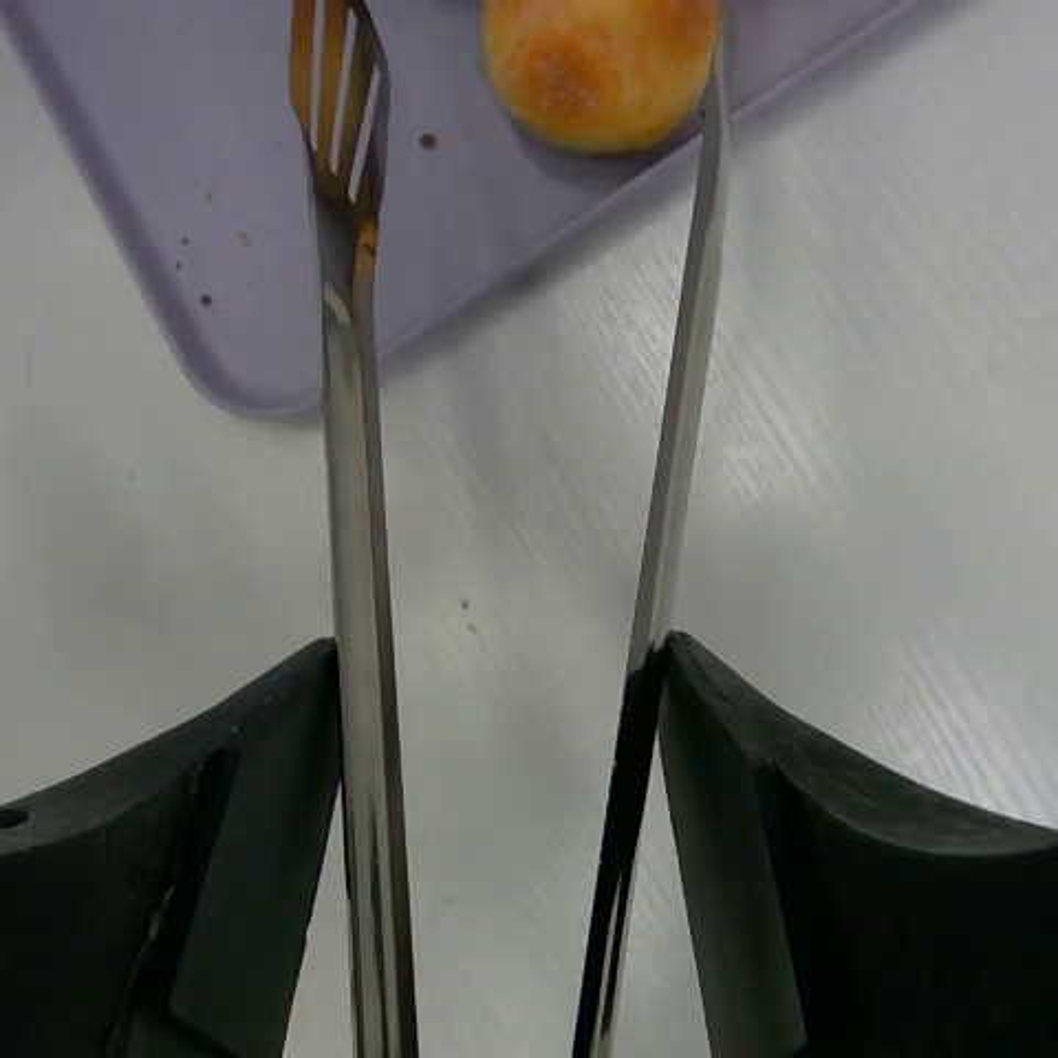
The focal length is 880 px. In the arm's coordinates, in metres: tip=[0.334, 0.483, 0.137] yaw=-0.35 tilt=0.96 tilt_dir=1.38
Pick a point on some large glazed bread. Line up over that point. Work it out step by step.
Large glazed bread: pixel (600, 76)
Going straight down, the gripper lands at: (591, 625)
Error right in the picture ≈ 0.011 m
Error up in the picture ≈ 0.133 m
Picture right, in the arm's axes = (cos(yaw), sin(yaw)) = (cos(-0.35), sin(-0.35)) = (0.939, -0.343)
Picture up, in the arm's axes = (-sin(yaw), cos(yaw)) = (0.343, 0.939)
Move = error right × picture right + error up × picture up = 0.011 × (0.939, -0.343) + 0.133 × (0.343, 0.939) = (0.056, 0.121) m
Target = tip + move = (0.334, 0.483) + (0.056, 0.121) = (0.390, 0.604) m
Length of the move = √(0.056² + 0.121²) = 0.133 m
Lined up to begin with (within 0.02 m)? 0.133 ≥ 0.02, so no
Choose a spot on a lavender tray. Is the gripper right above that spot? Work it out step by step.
Lavender tray: pixel (164, 89)
Going straight down, the gripper lands at: (591, 625)
Error right in the picture ≈ -0.134 m
Error up in the picture ≈ 0.171 m
Picture right, in the arm's axes = (cos(yaw), sin(yaw)) = (cos(-0.35), sin(-0.35)) = (0.939, -0.343)
Picture up, in the arm's axes = (-sin(yaw), cos(yaw)) = (0.343, 0.939)
Move = error right × picture right + error up × picture up = -0.134 × (0.939, -0.343) + 0.171 × (0.343, 0.939) = (-0.067, 0.207) m
Target = tip + move = (0.334, 0.483) + (-0.067, 0.207) = (0.267, 0.690) m
Length of the move = √((-0.067)² + 0.207²) = 0.218 m
Lined up (within 0.02 m)? 0.218 ≥ 0.02, so no
